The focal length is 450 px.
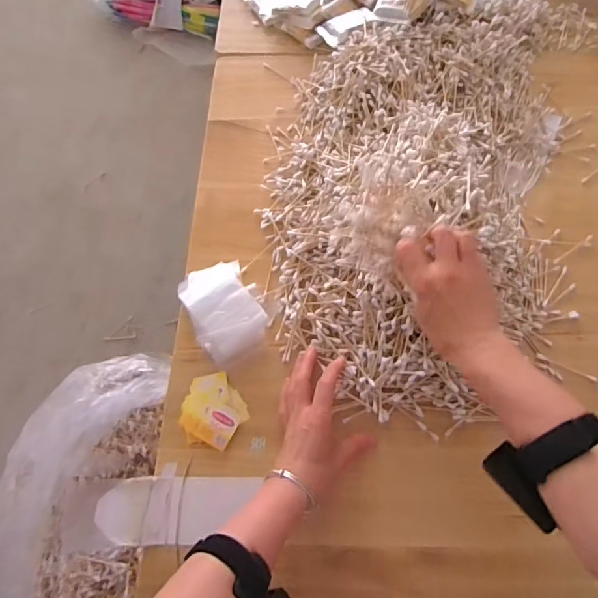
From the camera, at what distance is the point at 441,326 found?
1.307 ft

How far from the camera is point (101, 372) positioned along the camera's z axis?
943 millimetres

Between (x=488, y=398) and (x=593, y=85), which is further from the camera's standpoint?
(x=593, y=85)

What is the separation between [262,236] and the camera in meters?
0.602

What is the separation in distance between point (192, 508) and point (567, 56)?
79.2 centimetres

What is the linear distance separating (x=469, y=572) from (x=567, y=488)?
0.629 ft

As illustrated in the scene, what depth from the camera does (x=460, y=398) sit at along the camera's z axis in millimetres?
504

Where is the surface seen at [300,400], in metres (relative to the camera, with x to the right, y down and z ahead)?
(0.004, 0.103, 0.494)

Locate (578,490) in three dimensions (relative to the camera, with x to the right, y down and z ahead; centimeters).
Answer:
(19.4, 12.9, 31.8)

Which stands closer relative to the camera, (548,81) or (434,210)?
(434,210)

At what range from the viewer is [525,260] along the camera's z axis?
54.5 cm

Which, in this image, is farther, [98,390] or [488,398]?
[98,390]

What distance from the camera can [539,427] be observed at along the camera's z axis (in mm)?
356

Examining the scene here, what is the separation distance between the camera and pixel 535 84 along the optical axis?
0.626 meters

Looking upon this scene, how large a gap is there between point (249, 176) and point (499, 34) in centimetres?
42.4

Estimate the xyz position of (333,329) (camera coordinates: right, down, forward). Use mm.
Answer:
(43, 33, 541)

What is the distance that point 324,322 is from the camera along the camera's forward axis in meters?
0.541

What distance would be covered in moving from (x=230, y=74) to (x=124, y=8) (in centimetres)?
107.4

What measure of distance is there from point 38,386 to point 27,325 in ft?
0.485

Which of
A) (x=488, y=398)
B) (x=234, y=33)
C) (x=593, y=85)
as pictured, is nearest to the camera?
(x=488, y=398)

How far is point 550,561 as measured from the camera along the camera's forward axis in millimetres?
437

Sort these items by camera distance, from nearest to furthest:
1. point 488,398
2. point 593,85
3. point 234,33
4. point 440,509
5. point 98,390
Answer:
point 488,398, point 440,509, point 593,85, point 234,33, point 98,390

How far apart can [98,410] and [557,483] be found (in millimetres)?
744
